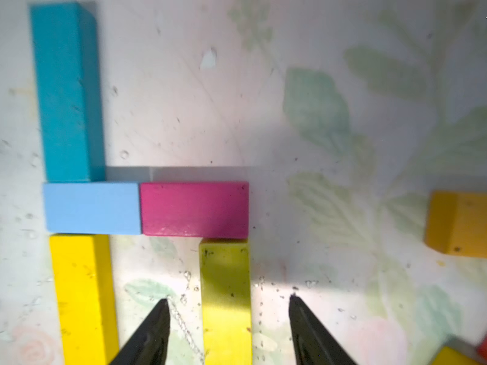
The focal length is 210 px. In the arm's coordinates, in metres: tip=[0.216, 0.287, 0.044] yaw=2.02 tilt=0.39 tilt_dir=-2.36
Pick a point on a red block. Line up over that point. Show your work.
Red block: at (190, 209)
Going straight down, the gripper lands at: (235, 280)
Error right in the image ~ -0.024 m
Error up in the image ~ 0.037 m
Image right, in the arm's axes = (cos(yaw), sin(yaw)) = (cos(2.02), sin(2.02)) = (-0.434, 0.901)
Image up, in the arm's axes = (-sin(yaw), cos(yaw)) = (-0.901, -0.434)
Move = error right * image right + error up * image up = -0.024 * (-0.434, 0.901) + 0.037 * (-0.901, -0.434) = (-0.023, -0.038) m
New position = tip + move = (0.216, 0.287) + (-0.023, -0.038) = (0.193, 0.249) m
Distance to move = sqrt((-0.023)**2 + (-0.038)**2) = 0.044 m
Lined up before the move (within 0.02 m)? 0.044 >= 0.02, so no
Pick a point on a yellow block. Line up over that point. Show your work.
Yellow block: at (80, 252)
Going straight down, the gripper lands at: (235, 280)
Error right in the image ~ -0.091 m
Error up in the image ~ 0.011 m
Image right, in the arm's axes = (cos(yaw), sin(yaw)) = (cos(2.02), sin(2.02)) = (-0.434, 0.901)
Image up, in the arm's axes = (-sin(yaw), cos(yaw)) = (-0.901, -0.434)
Move = error right * image right + error up * image up = -0.091 * (-0.434, 0.901) + 0.011 * (-0.901, -0.434) = (0.030, -0.087) m
New position = tip + move = (0.216, 0.287) + (0.030, -0.087) = (0.246, 0.200) m
Distance to move = sqrt(0.030**2 + (-0.087)**2) = 0.092 m
Lined up before the move (within 0.02 m)? 0.092 >= 0.02, so no
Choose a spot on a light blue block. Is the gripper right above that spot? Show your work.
Light blue block: at (92, 208)
Going straight down, the gripper lands at: (235, 280)
Error right in the image ~ -0.081 m
Error up in the image ~ 0.036 m
Image right, in the arm's axes = (cos(yaw), sin(yaw)) = (cos(2.02), sin(2.02)) = (-0.434, 0.901)
Image up, in the arm's axes = (-sin(yaw), cos(yaw)) = (-0.901, -0.434)
Move = error right * image right + error up * image up = -0.081 * (-0.434, 0.901) + 0.036 * (-0.901, -0.434) = (0.003, -0.089) m
New position = tip + move = (0.216, 0.287) + (0.003, -0.089) = (0.219, 0.198) m
Distance to move = sqrt(0.003**2 + (-0.089)**2) = 0.089 m
Lined up (within 0.02 m)? 0.089 >= 0.02, so no
